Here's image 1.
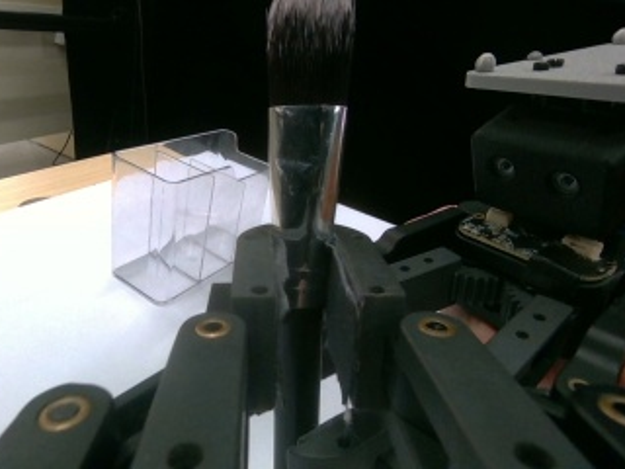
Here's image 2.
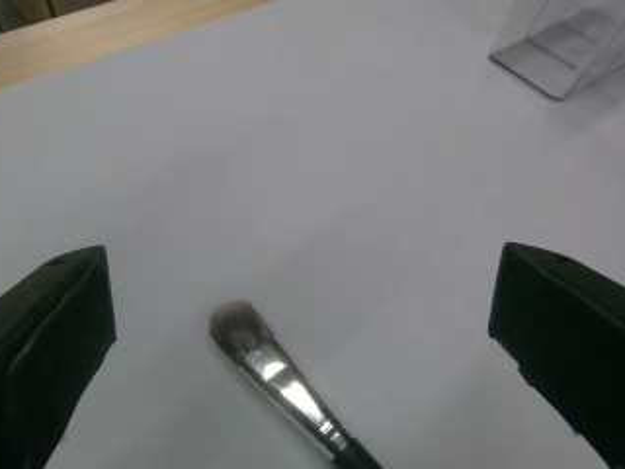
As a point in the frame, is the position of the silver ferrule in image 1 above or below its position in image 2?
Above.
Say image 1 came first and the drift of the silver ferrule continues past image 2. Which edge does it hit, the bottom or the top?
The bottom.
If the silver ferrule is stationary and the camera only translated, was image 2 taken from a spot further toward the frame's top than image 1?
Yes.
